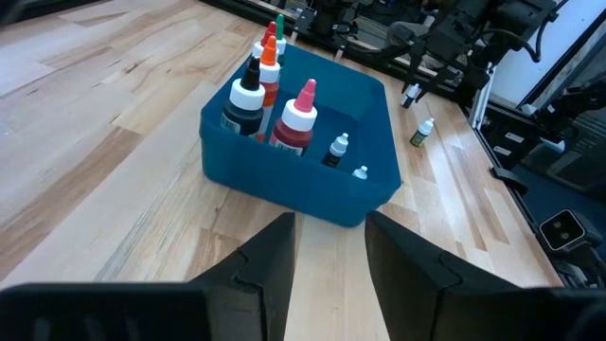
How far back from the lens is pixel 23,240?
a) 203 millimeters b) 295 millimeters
a)
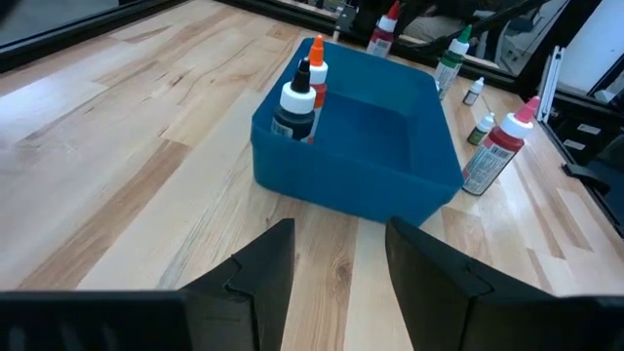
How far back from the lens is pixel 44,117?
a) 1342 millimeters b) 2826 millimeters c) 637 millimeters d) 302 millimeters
d)
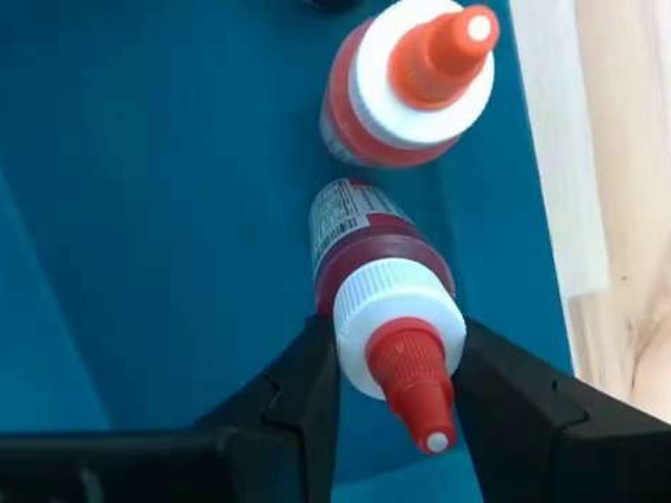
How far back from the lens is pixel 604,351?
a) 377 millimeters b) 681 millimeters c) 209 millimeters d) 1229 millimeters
c)
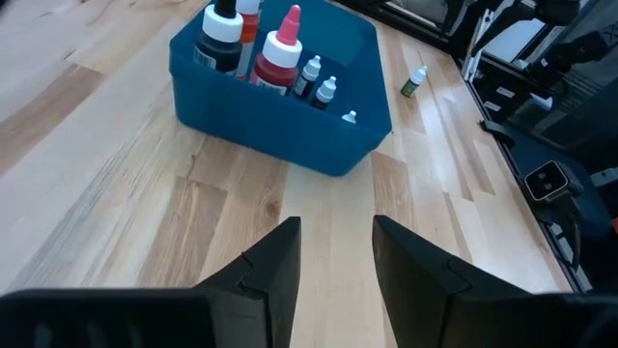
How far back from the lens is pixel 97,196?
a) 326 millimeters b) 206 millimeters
b)
